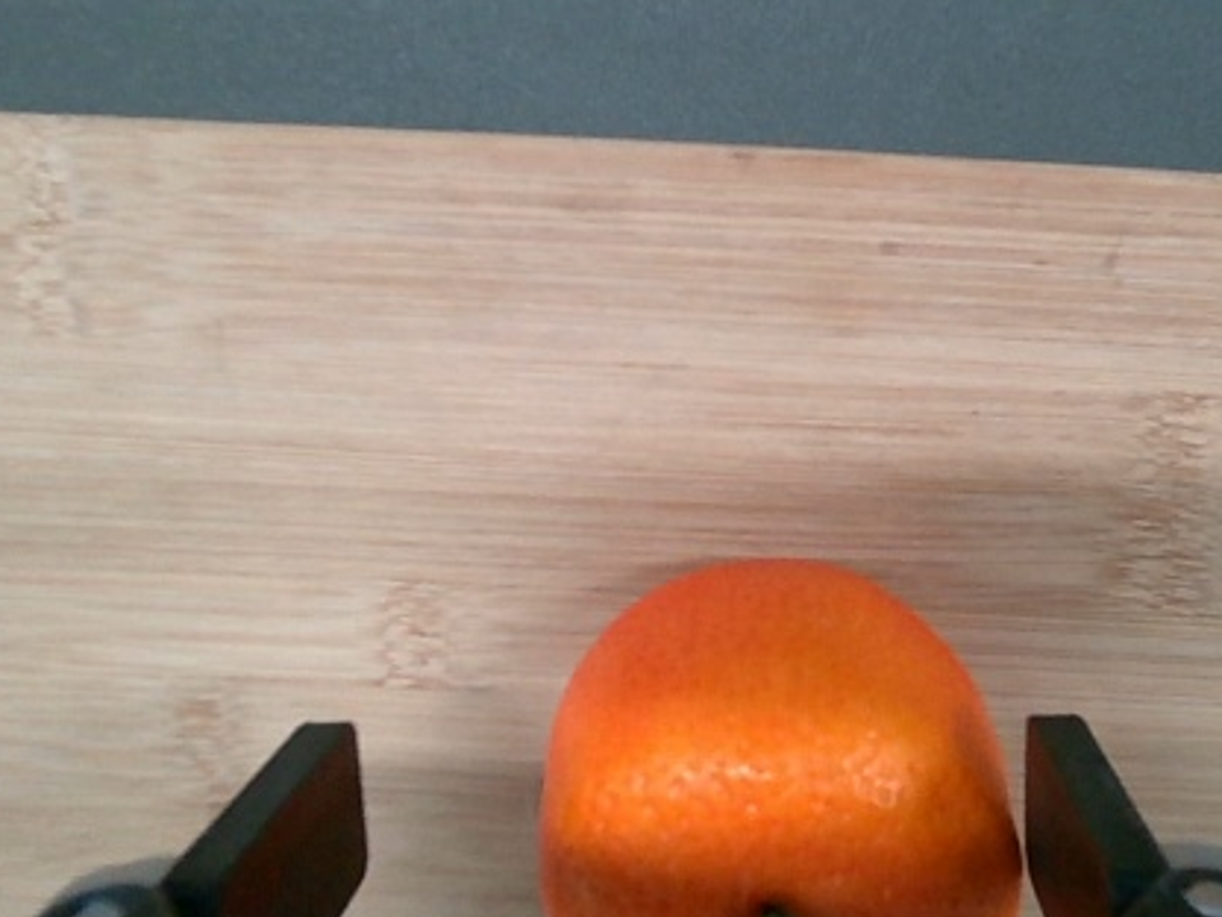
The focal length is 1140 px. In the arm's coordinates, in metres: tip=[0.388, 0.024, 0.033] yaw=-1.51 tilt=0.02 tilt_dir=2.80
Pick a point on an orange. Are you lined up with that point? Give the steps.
Orange: at (782, 856)
Where the gripper would land: (698, 792)
Offset right in the image ≈ 0.012 m
Offset up in the image ≈ 0.007 m, after correcting for the viewing angle (in raw pixels, the point is below the landing spot)
Image right, in the arm's axes = (cos(yaw), sin(yaw)) = (cos(-1.51), sin(-1.51)) = (0.061, -0.998)
Image up, in the arm's axes = (-sin(yaw), cos(yaw)) = (0.998, 0.061)
Move = offset right * image right + offset up * image up = 0.012 * (0.061, -0.998) + 0.007 * (0.998, 0.061) = (0.008, -0.012) m
Target = tip + move = (0.388, 0.024) + (0.008, -0.012) = (0.396, 0.012) m
Length of the move = sqrt(0.008^2 + (-0.012)^2) = 0.014 m
Lined up (within 0.02 m)? 0.014 < 0.02, so yes
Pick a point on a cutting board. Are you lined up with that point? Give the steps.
Cutting board: at (236, 430)
Where the gripper would land: (698, 792)
Offset right in the image ≈ -0.076 m
Offset up in the image ≈ 0.051 m
Image right, in the arm's axes = (cos(yaw), sin(yaw)) = (cos(-1.51), sin(-1.51)) = (0.061, -0.998)
Image up, in the arm's axes = (-sin(yaw), cos(yaw)) = (0.998, 0.061)
Move = offset right * image right + offset up * image up = -0.076 * (0.061, -0.998) + 0.051 * (0.998, 0.061) = (0.046, 0.079) m
Target = tip + move = (0.388, 0.024) + (0.046, 0.079) = (0.434, 0.103) m
Length of the move = sqrt(0.046^2 + 0.079^2) = 0.091 m
Lined up (within 0.02 m)? 0.091 >= 0.02, so no
